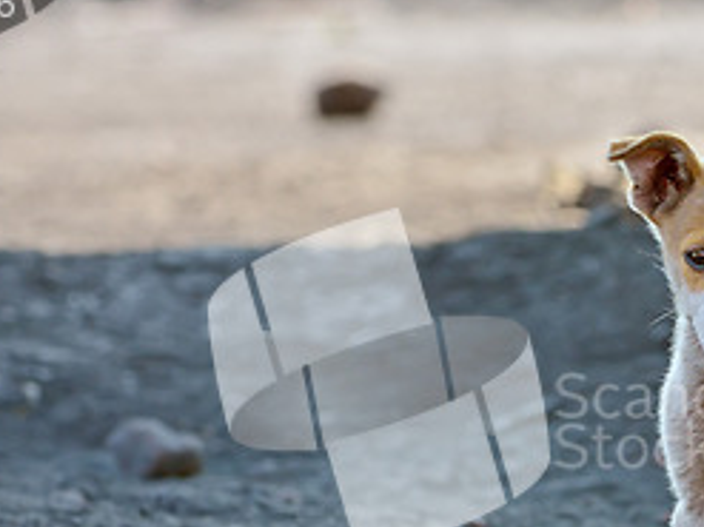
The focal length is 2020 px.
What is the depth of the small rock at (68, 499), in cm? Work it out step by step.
Opposite edges: (49, 501), (88, 499)
Real size ~ 17.1 cm
Size in pixels = sqrt((88 - 49)**2 + (501 - 499)**2) = 39 px
Depth = focal length * real size / size in pixels = 2020 * 17.1 / 39 = 885.7 cm
